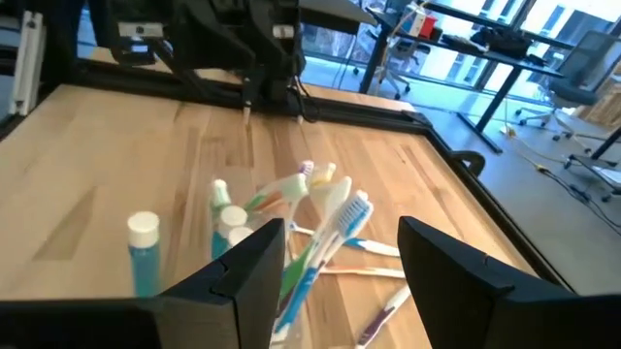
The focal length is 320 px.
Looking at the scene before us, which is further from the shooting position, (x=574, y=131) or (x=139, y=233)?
(x=574, y=131)

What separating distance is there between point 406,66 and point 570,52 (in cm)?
192.1

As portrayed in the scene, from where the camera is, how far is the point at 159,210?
370mm

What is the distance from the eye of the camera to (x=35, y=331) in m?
0.035

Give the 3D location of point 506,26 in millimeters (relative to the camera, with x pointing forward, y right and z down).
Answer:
(3507, 2133, -1670)

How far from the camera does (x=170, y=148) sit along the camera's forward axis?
463 millimetres

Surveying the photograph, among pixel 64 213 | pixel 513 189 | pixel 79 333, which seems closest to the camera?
pixel 79 333

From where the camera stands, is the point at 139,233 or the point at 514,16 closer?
the point at 139,233

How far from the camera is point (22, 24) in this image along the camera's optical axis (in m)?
0.447

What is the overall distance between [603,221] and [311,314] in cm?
312.1

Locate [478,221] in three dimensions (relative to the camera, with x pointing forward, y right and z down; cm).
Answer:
(52.4, 27.1, 7.9)

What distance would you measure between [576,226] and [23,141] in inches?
118.11

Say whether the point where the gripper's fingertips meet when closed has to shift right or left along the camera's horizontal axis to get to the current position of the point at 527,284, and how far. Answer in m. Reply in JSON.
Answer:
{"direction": "right", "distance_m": 0.031}

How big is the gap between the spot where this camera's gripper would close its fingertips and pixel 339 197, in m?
0.118

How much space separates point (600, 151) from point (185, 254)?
4170mm

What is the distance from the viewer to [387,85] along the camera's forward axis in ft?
11.510

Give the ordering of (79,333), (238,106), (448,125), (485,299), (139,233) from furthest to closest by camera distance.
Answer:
(448,125) → (238,106) → (139,233) → (485,299) → (79,333)

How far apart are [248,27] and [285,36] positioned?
0.218 feet

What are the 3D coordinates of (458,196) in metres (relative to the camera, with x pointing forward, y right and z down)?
(0.571, 0.258, 0.040)

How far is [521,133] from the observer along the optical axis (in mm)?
3589

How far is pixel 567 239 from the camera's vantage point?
2116mm

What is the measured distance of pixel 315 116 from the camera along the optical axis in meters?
0.649

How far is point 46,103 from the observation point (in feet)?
1.529

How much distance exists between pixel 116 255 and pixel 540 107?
16.037 ft

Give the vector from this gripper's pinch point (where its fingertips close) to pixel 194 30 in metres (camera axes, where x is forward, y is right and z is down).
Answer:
(0.146, -0.111, -0.137)

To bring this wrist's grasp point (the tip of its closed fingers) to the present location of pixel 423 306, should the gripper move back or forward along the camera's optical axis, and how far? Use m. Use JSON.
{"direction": "back", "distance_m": 0.022}

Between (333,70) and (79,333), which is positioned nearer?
(79,333)
